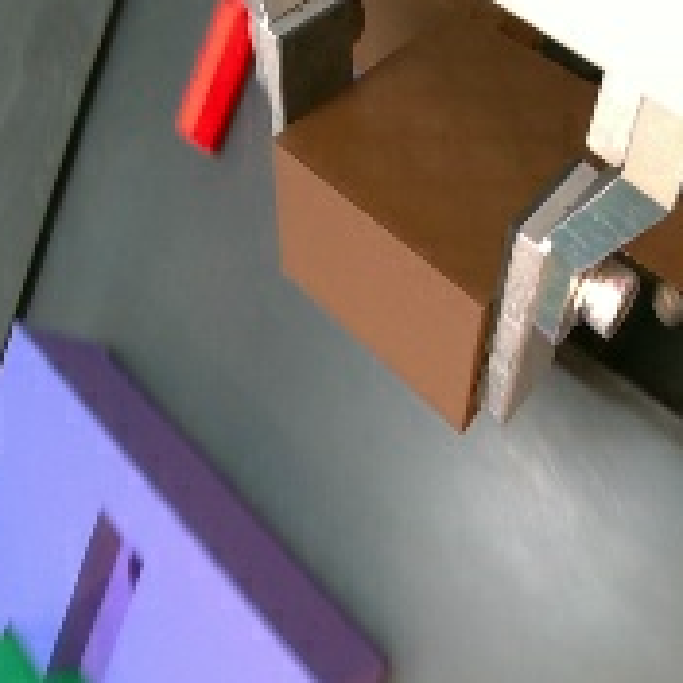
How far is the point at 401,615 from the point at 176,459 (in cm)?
12.4

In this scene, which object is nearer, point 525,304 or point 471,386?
point 525,304

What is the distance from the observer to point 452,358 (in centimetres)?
13.4

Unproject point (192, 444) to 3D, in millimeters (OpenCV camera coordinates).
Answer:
(-81, 42, 330)

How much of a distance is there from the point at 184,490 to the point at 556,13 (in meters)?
0.25

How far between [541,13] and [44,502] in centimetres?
30.0

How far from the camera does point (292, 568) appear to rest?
0.915 ft

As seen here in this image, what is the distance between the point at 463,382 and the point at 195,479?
7.68 inches

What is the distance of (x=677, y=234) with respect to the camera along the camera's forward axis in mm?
165

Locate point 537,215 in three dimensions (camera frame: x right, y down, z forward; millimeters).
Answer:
(36, -17, 113)

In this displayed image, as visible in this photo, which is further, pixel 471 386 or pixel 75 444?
pixel 75 444

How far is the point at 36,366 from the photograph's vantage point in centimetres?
31.6

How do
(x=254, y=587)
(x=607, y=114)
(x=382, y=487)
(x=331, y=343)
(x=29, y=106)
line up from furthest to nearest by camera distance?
(x=29, y=106)
(x=331, y=343)
(x=382, y=487)
(x=254, y=587)
(x=607, y=114)

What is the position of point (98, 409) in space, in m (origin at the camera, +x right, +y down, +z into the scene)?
(-0.119, 0.025, 0.301)

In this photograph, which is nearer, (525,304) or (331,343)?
(525,304)

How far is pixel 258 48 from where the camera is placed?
15.4 cm

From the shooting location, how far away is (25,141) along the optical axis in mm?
391

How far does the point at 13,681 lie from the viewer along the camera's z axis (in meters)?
0.29

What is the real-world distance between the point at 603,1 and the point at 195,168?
30.3cm

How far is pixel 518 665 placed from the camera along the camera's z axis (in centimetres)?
23.4

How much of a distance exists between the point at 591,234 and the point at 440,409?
0.170ft

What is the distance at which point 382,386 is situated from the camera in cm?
27.7

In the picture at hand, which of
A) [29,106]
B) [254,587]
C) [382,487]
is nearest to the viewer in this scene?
[254,587]
